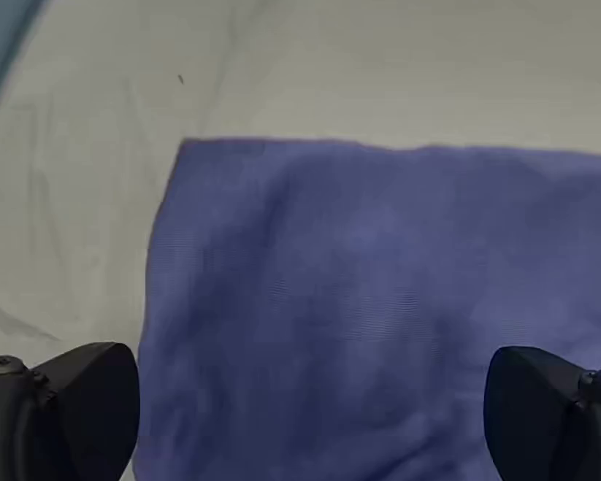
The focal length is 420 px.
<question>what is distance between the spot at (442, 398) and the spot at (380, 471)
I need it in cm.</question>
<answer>4.2 centimeters</answer>
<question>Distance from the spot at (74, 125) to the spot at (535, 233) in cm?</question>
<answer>24.8 centimeters</answer>
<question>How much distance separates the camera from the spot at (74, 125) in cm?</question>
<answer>20.6 centimeters</answer>
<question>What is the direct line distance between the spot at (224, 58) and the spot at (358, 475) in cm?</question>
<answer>21.7 centimeters</answer>
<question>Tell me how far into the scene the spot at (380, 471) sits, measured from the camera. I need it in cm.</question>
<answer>16.6 centimeters</answer>
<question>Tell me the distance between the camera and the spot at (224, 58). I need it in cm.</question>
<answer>20.8 centimeters</answer>
